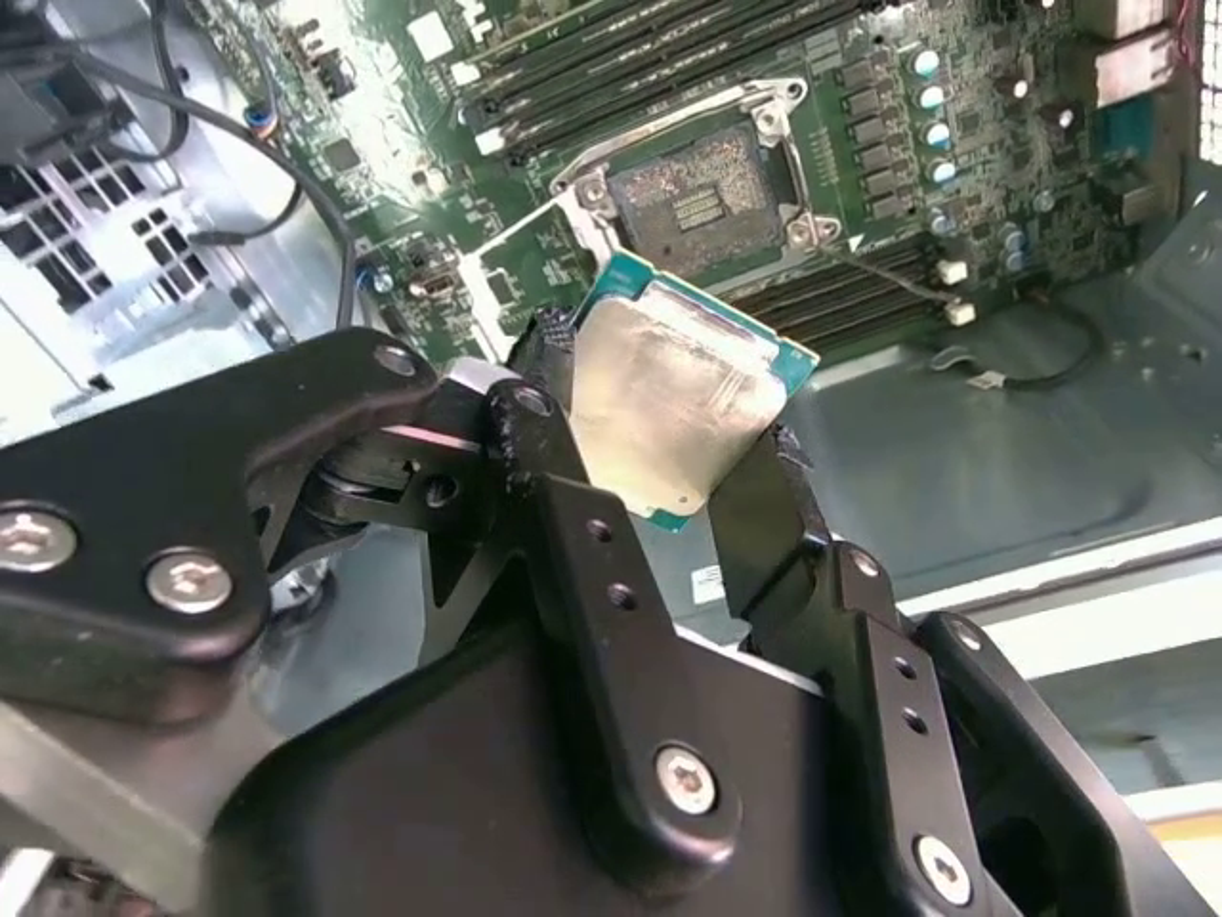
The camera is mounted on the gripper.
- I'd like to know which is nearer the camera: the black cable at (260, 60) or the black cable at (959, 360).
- The black cable at (260, 60)
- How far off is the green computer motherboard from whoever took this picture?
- 29.5 centimetres
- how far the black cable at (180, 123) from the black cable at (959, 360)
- 31.8 centimetres
